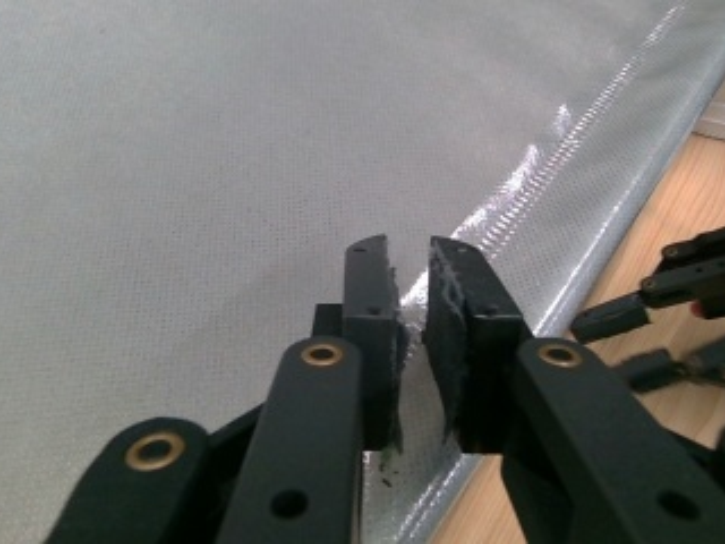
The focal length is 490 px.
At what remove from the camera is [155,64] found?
15.2cm

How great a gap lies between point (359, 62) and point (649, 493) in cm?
14.4

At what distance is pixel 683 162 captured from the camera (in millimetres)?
402

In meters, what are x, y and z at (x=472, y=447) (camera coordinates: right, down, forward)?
(0.019, 0.031, 0.085)

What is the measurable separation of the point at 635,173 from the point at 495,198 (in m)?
0.037

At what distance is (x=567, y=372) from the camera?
6.8 centimetres

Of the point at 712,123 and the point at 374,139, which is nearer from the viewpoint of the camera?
the point at 374,139

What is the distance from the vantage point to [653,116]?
143 millimetres

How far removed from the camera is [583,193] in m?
0.131

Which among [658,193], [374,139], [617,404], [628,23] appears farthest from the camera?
[658,193]

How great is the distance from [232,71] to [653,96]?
0.129 m

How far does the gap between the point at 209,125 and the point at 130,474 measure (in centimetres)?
11.5

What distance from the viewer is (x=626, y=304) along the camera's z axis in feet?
0.876

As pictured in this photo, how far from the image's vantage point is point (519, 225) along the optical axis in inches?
5.11

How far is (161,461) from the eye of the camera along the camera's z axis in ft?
0.182

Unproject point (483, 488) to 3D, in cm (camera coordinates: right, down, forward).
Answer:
(6.8, 12.2, 27.6)

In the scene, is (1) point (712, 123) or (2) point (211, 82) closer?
(2) point (211, 82)

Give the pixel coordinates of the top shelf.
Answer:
[109,171]
